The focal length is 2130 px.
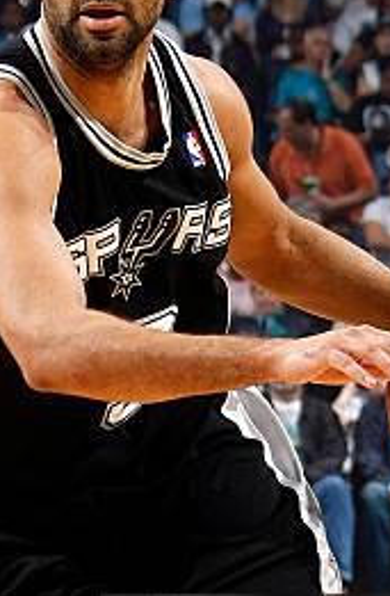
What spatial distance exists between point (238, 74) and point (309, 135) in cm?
89

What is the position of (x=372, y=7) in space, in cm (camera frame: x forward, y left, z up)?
(1243, -103, 167)

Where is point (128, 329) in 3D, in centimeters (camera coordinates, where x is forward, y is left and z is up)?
(295, 9, -4)

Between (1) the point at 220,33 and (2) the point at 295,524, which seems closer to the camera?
(2) the point at 295,524

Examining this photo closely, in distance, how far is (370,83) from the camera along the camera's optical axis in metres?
11.9

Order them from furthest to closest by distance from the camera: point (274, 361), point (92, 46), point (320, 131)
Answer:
point (320, 131) → point (92, 46) → point (274, 361)

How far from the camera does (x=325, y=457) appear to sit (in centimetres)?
928

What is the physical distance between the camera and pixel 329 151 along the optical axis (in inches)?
434

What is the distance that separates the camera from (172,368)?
2898 mm

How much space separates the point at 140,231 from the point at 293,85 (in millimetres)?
8393

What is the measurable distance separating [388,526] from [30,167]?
6.27m

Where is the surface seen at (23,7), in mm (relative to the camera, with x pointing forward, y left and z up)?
(12149, 963, 1627)

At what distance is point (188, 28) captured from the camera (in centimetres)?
1210

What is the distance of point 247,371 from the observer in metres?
2.87

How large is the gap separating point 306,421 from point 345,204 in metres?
1.89

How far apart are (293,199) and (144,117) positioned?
286 inches

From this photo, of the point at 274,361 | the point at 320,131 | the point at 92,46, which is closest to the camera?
the point at 274,361

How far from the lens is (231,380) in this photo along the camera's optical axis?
288cm

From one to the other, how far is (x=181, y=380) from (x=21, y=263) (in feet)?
1.03

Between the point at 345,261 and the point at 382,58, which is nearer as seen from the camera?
the point at 345,261

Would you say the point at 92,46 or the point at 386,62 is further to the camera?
the point at 386,62

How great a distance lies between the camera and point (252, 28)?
1221 centimetres

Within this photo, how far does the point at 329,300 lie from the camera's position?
12.7 feet
